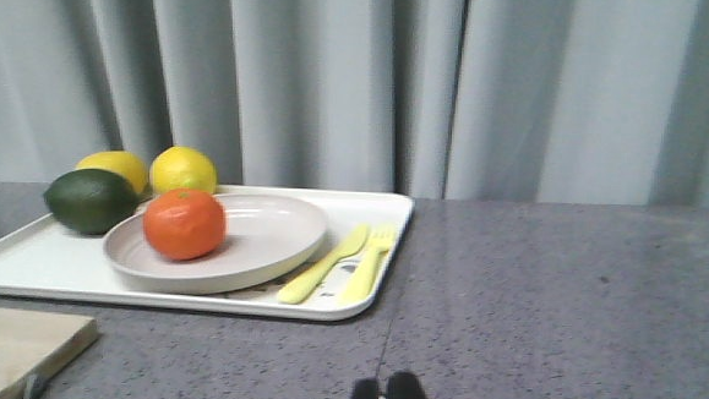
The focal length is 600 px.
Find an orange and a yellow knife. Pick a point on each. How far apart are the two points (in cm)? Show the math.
Orange: at (185, 218), depth ≈ 52.4 cm
Yellow knife: at (300, 288), depth ≈ 49.2 cm
Difference across the image ≈ 11.9 cm
Depth difference = 52.4 - 49.2 = 3.2 cm
Total distance = √(difference across the image² + depth difference²) = √(11.9² + 3.2²) = 12.3 cm
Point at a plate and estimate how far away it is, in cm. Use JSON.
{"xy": [276, 233], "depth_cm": 61.9}
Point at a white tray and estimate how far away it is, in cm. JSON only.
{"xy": [47, 261], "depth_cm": 56.3}
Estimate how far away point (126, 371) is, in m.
0.41
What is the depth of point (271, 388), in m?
0.39
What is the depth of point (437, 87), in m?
0.66
